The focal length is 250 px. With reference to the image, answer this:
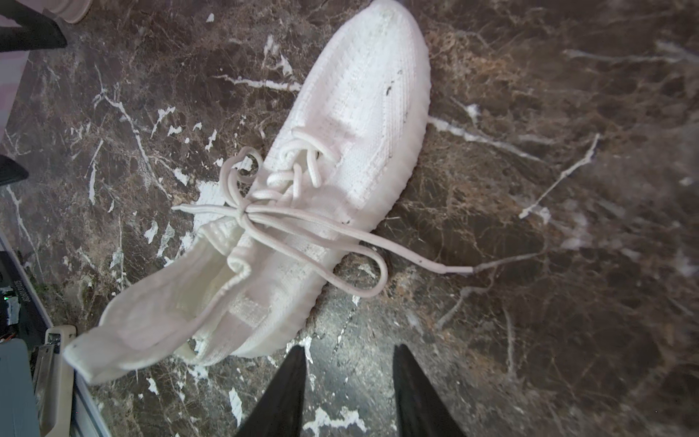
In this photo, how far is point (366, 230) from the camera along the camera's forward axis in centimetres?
15.8

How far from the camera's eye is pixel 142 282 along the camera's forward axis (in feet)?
0.415

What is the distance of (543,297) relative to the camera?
13.7cm

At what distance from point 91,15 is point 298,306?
0.466 metres

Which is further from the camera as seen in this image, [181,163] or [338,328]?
[181,163]

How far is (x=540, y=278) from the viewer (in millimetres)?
138

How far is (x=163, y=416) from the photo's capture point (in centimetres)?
24.2

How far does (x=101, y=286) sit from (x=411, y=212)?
0.369 m

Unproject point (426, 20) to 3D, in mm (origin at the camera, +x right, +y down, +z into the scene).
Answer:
(53, -128, 167)

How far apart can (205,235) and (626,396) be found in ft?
0.769

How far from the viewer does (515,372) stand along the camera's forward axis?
140 millimetres

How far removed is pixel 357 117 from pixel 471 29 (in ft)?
0.301

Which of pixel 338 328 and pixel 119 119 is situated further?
pixel 119 119

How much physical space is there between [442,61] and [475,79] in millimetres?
25

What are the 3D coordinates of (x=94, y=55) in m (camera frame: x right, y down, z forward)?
(-0.331, -0.200, 0.318)

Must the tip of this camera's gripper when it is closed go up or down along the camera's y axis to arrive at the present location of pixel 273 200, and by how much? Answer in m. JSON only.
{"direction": "up", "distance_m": 0.061}

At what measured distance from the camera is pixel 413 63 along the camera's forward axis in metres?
0.144

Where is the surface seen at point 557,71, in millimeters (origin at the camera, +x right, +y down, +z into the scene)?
(119, -80, 139)

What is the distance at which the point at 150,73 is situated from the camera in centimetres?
27.4

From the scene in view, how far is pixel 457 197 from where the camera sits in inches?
6.09

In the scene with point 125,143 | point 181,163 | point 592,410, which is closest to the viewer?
point 592,410

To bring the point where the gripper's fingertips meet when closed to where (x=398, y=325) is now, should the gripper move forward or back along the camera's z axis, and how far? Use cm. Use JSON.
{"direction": "forward", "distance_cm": 7.0}

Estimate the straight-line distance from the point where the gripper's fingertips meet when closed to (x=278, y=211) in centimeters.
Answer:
7.8

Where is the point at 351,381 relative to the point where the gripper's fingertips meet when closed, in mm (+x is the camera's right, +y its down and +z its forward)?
(3, 57, 80)

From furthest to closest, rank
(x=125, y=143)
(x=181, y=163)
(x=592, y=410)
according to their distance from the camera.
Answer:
(x=125, y=143) → (x=181, y=163) → (x=592, y=410)

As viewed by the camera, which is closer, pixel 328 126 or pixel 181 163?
pixel 328 126

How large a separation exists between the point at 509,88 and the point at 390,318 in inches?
6.08
